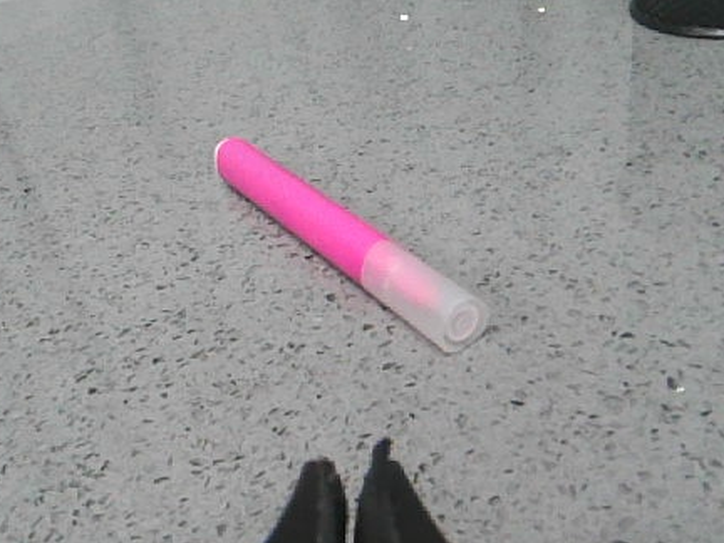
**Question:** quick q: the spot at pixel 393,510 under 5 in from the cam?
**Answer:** Yep.

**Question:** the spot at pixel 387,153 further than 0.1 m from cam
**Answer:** Yep.

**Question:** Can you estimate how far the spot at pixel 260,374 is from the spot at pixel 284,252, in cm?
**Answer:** 5.6

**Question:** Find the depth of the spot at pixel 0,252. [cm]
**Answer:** 28.1

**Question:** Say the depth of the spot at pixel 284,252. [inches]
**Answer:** 9.9

